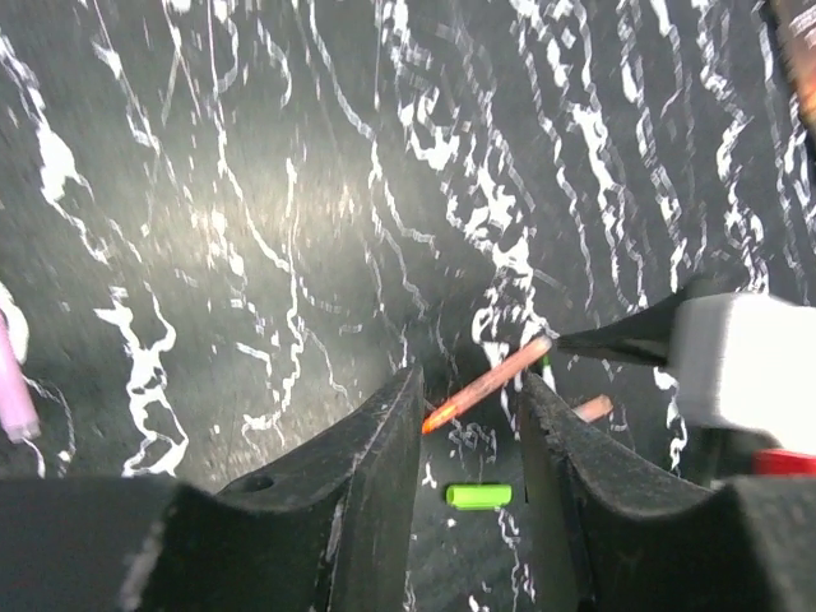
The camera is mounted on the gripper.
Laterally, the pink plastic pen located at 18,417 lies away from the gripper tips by 186 mm left.
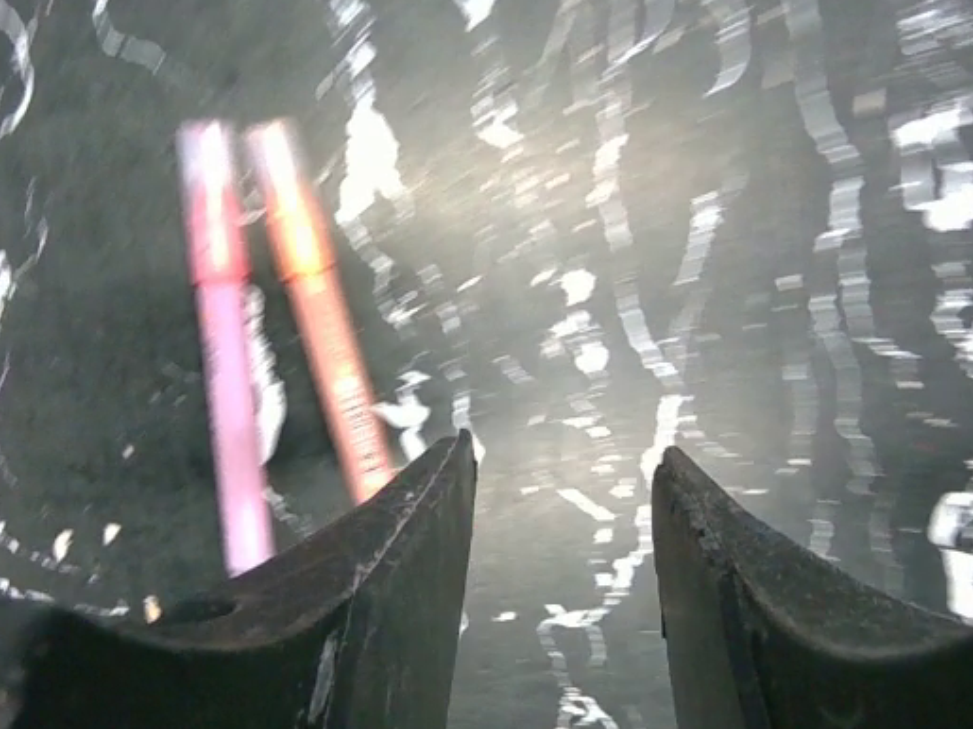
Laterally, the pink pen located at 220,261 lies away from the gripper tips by 86 mm left.
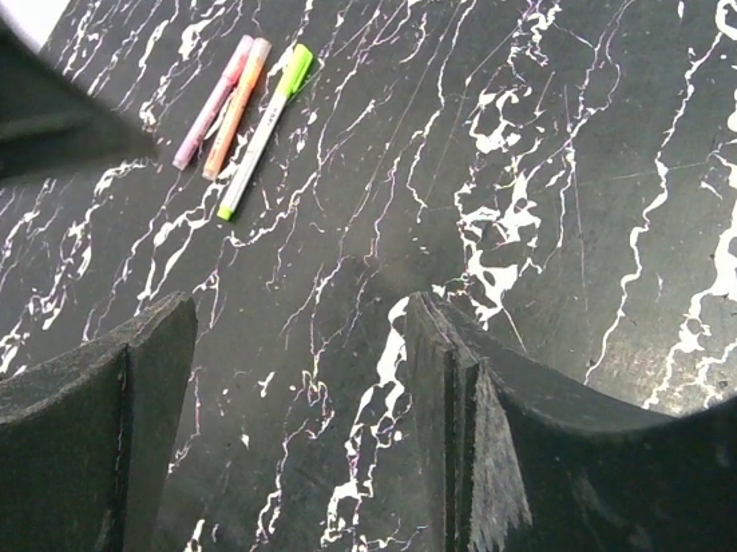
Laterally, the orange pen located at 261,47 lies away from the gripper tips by 40 mm left.
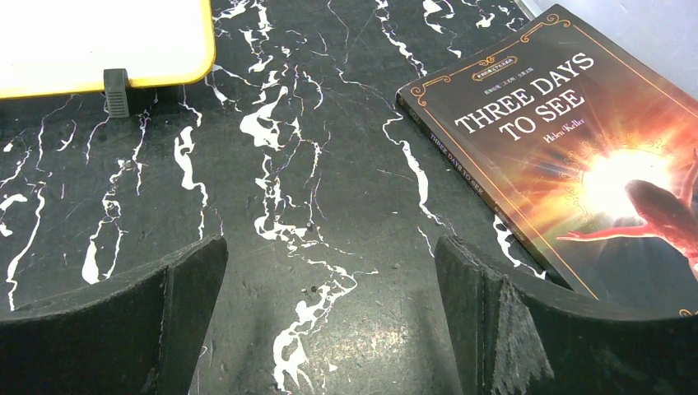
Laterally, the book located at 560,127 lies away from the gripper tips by 145 mm right.
